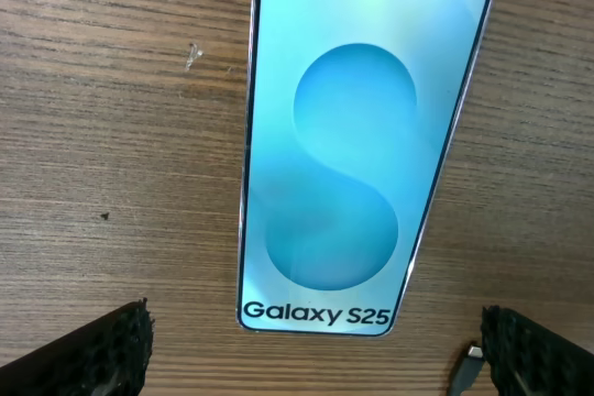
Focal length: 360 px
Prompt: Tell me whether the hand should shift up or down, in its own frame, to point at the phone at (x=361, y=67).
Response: up

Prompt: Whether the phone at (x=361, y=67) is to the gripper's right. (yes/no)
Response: yes

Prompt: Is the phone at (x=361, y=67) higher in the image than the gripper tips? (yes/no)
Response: yes

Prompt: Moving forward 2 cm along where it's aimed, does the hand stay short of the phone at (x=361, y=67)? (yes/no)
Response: yes

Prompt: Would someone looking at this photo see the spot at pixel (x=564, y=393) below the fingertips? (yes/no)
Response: yes

